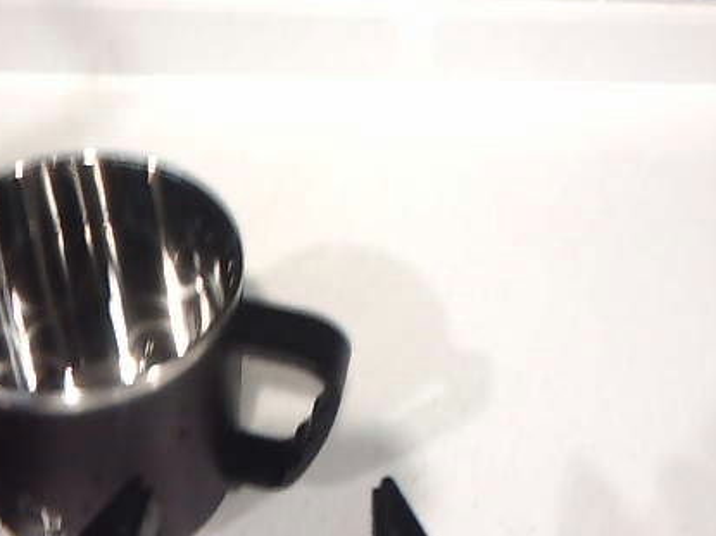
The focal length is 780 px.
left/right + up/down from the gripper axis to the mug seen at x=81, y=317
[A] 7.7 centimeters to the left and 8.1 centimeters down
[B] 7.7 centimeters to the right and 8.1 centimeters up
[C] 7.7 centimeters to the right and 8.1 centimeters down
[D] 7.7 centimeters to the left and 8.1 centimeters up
[A] 7.7 centimeters to the left and 8.1 centimeters down
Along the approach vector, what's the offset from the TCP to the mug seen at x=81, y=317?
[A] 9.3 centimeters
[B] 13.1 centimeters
[B] 13.1 centimeters
